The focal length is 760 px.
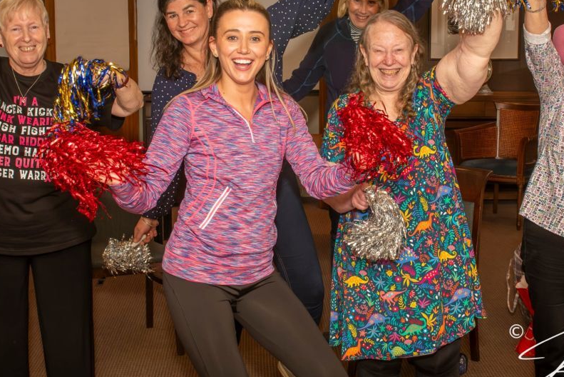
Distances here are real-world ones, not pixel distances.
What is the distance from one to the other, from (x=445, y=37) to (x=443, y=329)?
22.1 ft

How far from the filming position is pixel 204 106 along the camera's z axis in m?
2.11

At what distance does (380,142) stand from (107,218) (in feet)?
8.61

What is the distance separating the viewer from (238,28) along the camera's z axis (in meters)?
2.12

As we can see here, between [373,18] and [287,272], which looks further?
[287,272]

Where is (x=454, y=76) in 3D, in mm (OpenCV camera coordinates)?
(497, -324, 2174)

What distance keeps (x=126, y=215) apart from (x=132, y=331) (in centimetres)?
63

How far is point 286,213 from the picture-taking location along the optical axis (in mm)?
2695

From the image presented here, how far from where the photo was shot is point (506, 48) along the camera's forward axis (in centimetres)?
858

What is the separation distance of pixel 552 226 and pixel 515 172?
4.17 metres

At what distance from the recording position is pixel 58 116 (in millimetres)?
2351

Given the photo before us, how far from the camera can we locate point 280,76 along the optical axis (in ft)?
8.96

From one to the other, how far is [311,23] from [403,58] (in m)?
0.64

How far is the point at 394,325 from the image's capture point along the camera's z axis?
2.28 metres

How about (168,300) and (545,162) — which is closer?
(168,300)

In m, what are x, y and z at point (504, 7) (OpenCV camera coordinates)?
(0.63, -0.51, 2.11)

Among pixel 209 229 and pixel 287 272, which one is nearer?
pixel 209 229

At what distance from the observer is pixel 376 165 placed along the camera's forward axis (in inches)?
74.4

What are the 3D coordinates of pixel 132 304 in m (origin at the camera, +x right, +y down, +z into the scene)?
(-0.90, 0.70, 4.64)

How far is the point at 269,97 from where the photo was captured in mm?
2190

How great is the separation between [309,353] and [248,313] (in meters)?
0.20
